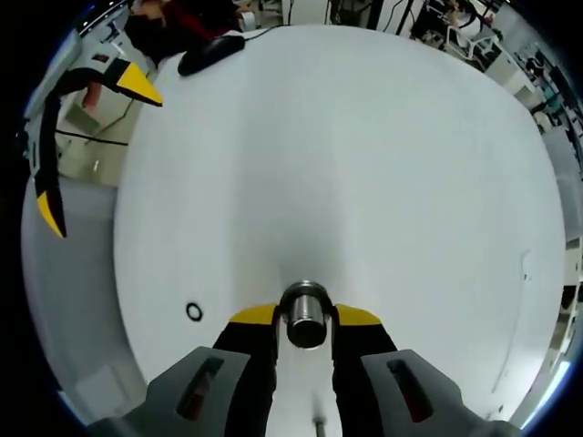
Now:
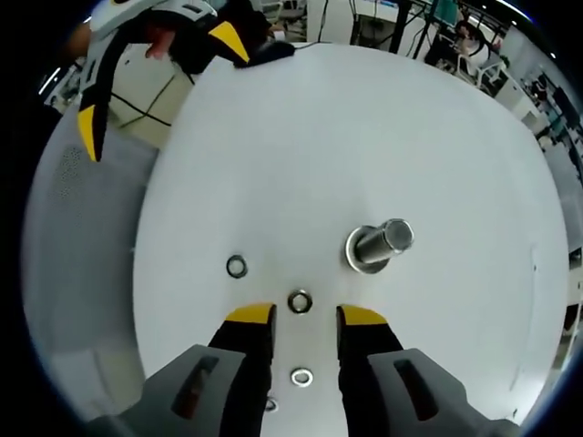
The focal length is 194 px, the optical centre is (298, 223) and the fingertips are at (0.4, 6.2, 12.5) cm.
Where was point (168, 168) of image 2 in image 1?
[131, 202]
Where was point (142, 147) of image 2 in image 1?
[100, 190]
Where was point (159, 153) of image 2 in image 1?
[118, 190]
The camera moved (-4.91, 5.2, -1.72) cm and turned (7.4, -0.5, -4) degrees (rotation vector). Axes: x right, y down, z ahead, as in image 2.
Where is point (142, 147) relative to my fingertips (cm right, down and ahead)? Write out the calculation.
Same point in image 1: (100, 190)
Lens distortion: noticeable, but triangulation still works here
Without the rotation = (100, 190) rotated by (-7.4, 0.5, 4) degrees = (109, 202)
Disparity in y = 202 - 147 = 55 px
Pixels from centre = 202 - 223 = -21 px
Depth = (focal length × move down - pixels from centre × move ahead) / disparity = (194 × 5.2 - (-21) × (-1.72)) / 55 = (1008.8 - 36.12) / 55 = 972.68 / 55 = 17.7 cm
Right of the camera ≈ -20.4 cm
Down from the camera ≈ -10.0 cm
From the fingertips = (right, down, depth) - fingertips = (-20.4, -10.0, 17.7) - (0.4, 6.2, 12.5) = (-20.8, -16.2, 5.2) cm
Between the fingers? no
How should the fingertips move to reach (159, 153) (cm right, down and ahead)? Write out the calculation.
Same point in image 1: (118, 190)
Lens distortion: noticeable, but triangulation still works here
Without the rotation = (118, 190) rotated by (-7.4, 0.5, 4) degrees = (126, 203)
Disparity in y = 203 - 153 = 50 px
Pixels from centre = 203 - 223 = -20 px
Depth = (focal length × move down - pixels from centre × move ahead) / disparity = (194 × 5.2 - (-20) × (-1.72)) / 50 = (1008.8 - 34.4) / 50 = 974.4 / 50 = 19.5 cm
Right of the camera ≈ -18.3 cm
Down from the camera ≈ -9.3 cm
From the fingertips = (right, down, depth) - fingertips = (-18.3, -9.3, 19.5) - (0.4, 6.2, 12.5) = (-18.7, -15.5, 7.0) cm
Between the fingers? no
